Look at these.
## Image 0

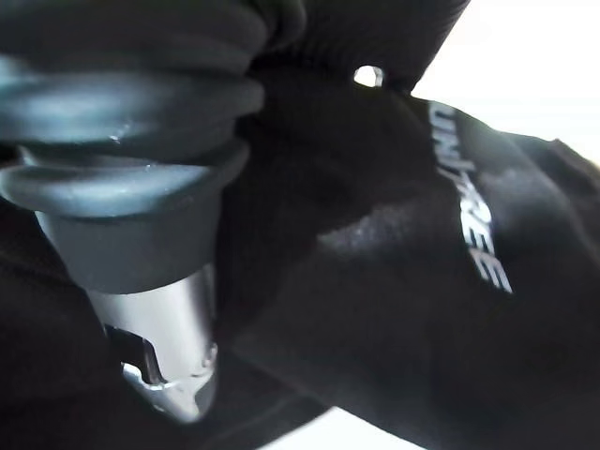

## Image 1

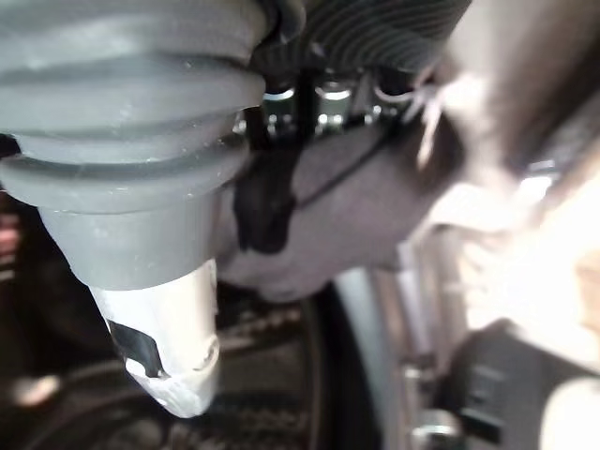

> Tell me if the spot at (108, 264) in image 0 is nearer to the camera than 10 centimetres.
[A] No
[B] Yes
B
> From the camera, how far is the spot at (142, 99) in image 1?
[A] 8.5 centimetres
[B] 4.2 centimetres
B
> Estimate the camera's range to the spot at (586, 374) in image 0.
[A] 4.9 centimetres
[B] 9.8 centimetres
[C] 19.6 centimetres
B
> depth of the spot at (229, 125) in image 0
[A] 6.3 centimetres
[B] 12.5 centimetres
A
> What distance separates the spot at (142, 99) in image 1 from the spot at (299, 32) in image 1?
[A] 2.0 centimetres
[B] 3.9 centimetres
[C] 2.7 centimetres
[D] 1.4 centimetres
B
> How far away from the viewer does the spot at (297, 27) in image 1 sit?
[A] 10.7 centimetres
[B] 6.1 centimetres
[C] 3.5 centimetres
B
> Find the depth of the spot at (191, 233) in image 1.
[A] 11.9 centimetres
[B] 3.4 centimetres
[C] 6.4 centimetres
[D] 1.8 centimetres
C
